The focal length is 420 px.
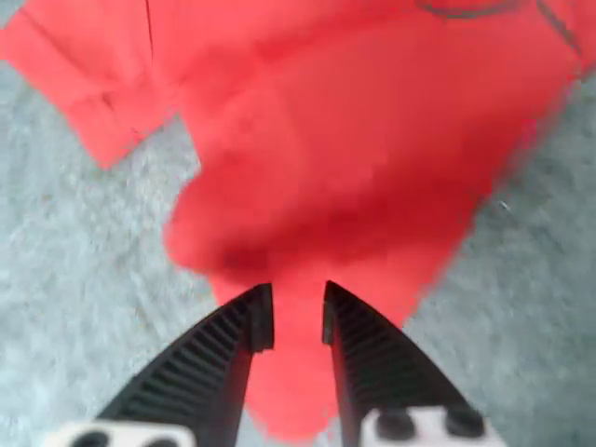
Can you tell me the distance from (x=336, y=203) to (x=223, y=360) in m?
0.066

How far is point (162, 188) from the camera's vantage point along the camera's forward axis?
0.155 metres

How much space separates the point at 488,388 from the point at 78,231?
17.0 centimetres

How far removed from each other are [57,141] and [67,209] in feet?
0.083

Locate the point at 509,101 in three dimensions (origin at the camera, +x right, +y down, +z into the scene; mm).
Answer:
(71, -41, 139)

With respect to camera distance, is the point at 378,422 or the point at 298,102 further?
the point at 298,102

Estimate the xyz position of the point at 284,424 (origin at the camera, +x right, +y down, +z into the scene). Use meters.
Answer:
(-0.005, 0.081, 0.172)

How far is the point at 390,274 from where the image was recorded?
147mm

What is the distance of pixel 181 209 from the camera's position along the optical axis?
0.504ft

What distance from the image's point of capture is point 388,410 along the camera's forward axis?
0.080 meters

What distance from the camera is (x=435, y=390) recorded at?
8.4cm

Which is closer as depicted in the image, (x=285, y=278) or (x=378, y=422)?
(x=378, y=422)

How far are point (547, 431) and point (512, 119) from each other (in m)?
0.125

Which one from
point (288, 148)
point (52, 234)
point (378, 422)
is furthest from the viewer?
point (52, 234)

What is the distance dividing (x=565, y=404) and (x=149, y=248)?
17.3cm

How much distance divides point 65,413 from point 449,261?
165 millimetres

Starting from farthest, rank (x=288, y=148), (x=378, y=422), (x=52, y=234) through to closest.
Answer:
(x=52, y=234) → (x=288, y=148) → (x=378, y=422)

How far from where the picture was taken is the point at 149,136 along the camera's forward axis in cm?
15.1

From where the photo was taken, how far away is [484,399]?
168mm

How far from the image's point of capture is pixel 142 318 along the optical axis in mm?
162

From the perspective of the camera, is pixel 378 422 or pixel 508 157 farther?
pixel 508 157

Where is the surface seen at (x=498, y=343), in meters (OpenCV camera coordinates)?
(0.077, 0.045, 0.161)

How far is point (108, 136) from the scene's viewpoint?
152 millimetres
